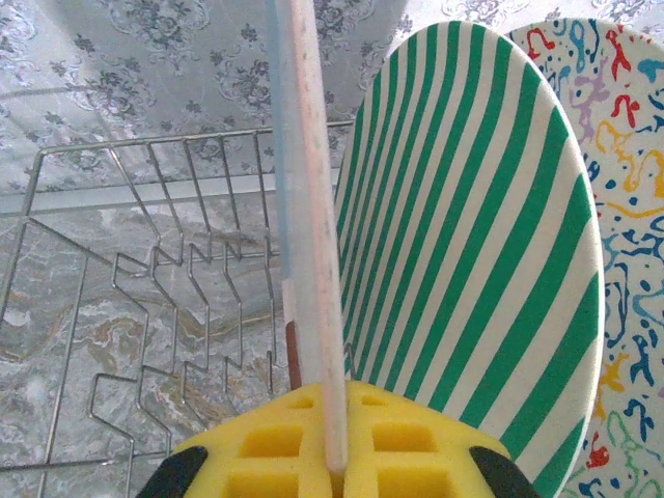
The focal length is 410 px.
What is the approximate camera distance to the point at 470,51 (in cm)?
16.3

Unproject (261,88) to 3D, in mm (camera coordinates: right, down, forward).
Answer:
(-60, -134, 337)

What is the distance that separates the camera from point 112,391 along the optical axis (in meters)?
0.316

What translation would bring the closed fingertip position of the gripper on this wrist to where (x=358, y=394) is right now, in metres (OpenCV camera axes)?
(0.004, -0.006, -0.010)

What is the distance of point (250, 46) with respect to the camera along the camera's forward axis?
11.86 inches

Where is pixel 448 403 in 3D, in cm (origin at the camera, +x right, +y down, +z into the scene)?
(5.1, 6.8, 17.8)

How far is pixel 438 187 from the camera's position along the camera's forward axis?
0.614 feet

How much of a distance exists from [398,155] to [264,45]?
0.153 meters

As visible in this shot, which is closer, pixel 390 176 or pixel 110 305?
pixel 390 176

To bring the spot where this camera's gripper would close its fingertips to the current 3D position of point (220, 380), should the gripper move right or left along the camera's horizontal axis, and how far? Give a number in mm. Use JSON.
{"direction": "left", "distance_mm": 91}

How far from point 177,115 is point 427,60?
9.46 inches

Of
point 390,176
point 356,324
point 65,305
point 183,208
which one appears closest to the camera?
point 390,176

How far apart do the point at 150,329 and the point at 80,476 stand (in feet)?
0.370

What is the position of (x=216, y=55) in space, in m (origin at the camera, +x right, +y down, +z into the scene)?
(-0.089, -0.147, 0.305)

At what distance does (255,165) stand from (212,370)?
0.205 meters

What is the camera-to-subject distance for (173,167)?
0.408 m

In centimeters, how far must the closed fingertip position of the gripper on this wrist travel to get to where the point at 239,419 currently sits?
2.8

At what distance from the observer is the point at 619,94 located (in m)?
0.162

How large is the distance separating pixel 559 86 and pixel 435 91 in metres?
0.059

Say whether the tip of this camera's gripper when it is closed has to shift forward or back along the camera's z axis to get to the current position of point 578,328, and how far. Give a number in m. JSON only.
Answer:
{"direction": "forward", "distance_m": 0.019}

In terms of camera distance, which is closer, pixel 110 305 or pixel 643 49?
pixel 643 49

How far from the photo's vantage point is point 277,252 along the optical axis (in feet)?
1.218

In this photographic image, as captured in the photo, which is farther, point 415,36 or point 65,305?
point 65,305

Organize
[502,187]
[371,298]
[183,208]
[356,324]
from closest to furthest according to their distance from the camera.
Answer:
[502,187] < [371,298] < [356,324] < [183,208]

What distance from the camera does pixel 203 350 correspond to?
0.332 m

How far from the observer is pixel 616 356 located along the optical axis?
0.165 m

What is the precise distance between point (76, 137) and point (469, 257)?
1.179 feet
